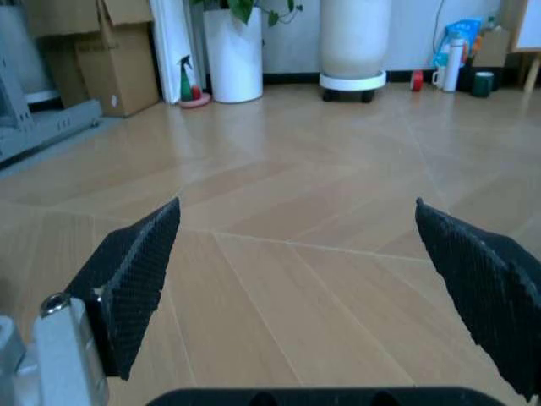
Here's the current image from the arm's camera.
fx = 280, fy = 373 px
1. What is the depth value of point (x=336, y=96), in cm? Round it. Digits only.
174
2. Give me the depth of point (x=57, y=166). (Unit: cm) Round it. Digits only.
118
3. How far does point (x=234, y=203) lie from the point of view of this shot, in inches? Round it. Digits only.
33
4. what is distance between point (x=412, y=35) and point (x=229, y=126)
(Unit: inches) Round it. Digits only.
54
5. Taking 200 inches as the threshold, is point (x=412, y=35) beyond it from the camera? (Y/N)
N
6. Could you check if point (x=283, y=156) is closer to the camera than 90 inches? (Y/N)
Y
